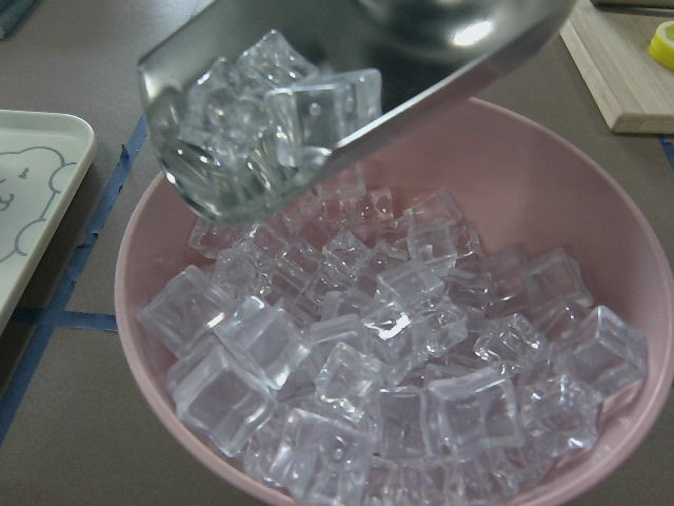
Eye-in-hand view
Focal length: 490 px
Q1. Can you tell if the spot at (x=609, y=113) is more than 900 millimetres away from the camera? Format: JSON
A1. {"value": false}

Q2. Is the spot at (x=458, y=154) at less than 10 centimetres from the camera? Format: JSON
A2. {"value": false}

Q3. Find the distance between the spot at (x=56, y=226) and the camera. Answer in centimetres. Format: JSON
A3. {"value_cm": 29.5}

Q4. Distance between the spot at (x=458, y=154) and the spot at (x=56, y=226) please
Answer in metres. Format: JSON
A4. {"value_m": 0.238}

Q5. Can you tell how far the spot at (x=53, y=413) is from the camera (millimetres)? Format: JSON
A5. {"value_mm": 236}

